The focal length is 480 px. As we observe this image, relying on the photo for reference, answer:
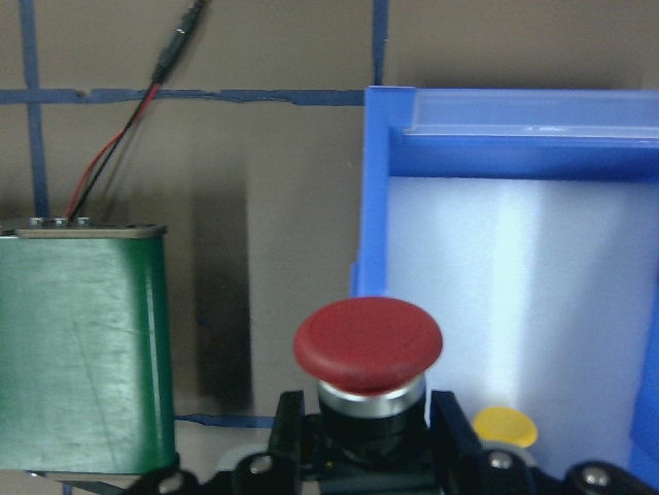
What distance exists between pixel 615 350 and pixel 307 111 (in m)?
0.255

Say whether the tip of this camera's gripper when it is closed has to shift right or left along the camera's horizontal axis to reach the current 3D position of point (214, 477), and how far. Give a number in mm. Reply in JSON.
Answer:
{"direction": "left", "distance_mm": 38}

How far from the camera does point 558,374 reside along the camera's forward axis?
0.316 meters

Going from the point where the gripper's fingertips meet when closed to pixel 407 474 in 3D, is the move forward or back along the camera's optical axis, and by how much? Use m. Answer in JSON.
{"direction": "back", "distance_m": 0.049}

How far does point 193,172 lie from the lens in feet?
1.097

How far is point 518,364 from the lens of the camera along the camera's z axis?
0.316 m

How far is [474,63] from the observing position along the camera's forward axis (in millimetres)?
310

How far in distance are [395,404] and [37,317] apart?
0.253 metres

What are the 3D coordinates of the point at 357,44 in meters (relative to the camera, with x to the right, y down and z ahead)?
(0.017, -0.132, 0.312)

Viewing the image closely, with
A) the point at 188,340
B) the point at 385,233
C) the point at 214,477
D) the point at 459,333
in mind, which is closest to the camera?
the point at 214,477

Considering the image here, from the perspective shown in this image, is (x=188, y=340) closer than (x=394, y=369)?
No

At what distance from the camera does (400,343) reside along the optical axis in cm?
12.7

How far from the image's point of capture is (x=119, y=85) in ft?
1.070

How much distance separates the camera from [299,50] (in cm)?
31.5

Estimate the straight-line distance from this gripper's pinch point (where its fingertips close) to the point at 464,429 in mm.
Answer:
44

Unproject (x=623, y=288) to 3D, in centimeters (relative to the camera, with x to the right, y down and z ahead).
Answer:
(18.5, 2.6, 30.2)

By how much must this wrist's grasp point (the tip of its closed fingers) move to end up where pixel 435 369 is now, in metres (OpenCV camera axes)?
(0.057, 0.024, 0.160)

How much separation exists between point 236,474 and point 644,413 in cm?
30.7

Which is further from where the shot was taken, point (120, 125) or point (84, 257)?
point (120, 125)

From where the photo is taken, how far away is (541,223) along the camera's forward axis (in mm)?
299

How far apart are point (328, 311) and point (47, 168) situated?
0.959 feet

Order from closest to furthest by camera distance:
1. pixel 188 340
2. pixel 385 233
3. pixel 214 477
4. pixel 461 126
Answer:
pixel 214 477, pixel 385 233, pixel 461 126, pixel 188 340

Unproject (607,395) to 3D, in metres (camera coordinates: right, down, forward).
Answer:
(0.182, 0.098, 0.316)

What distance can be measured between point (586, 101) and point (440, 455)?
22.2 cm

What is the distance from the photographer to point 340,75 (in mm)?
317

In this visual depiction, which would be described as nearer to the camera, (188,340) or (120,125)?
(120,125)

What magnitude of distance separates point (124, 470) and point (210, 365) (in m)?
0.089
